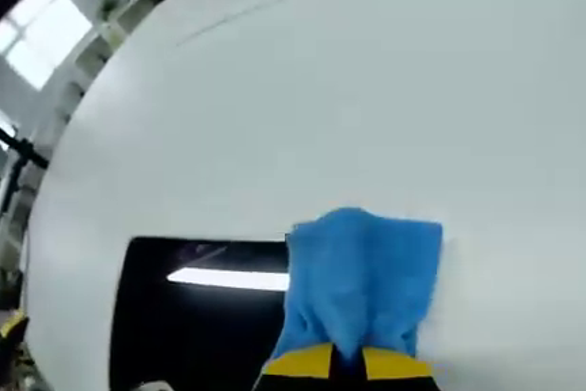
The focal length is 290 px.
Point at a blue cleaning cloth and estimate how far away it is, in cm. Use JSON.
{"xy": [364, 269], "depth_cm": 11.2}
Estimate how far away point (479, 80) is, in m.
0.172
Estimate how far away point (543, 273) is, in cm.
11.8
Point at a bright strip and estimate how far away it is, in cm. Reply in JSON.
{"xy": [189, 276], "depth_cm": 17.3}
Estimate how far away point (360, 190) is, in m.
0.166
